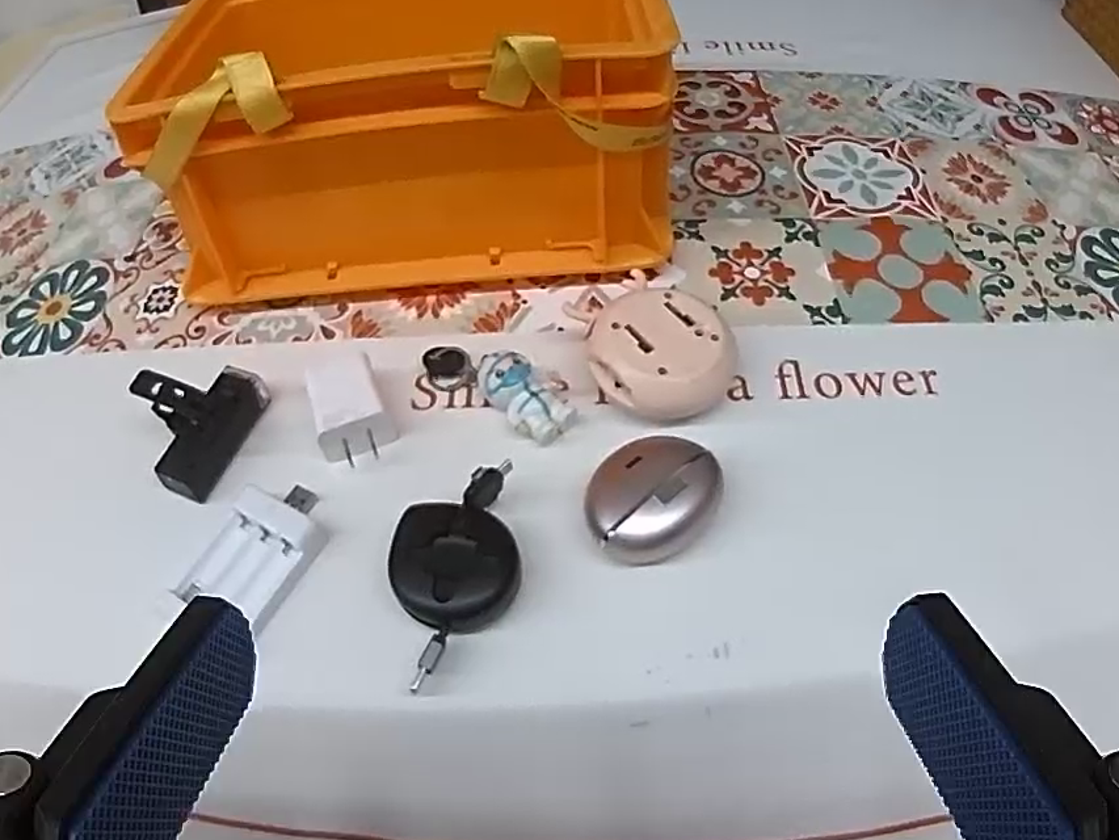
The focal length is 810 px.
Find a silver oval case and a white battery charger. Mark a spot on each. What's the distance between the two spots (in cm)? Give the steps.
Silver oval case: at (652, 499), depth ≈ 32.8 cm
White battery charger: at (263, 545), depth ≈ 34.6 cm
Difference across the image ≈ 17.6 cm
Depth difference = 34.6 − 32.8 = 1.8 cm
Distance = √(difference across the image² + depth difference²) = √(17.6² + 1.8²) = 17.7 cm
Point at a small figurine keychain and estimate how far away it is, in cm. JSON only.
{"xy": [528, 394], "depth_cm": 38.1}
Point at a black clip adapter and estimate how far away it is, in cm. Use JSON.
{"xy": [200, 429], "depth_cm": 36.7}
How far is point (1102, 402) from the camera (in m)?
0.381
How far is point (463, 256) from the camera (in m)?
0.450
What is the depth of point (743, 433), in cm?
38.3
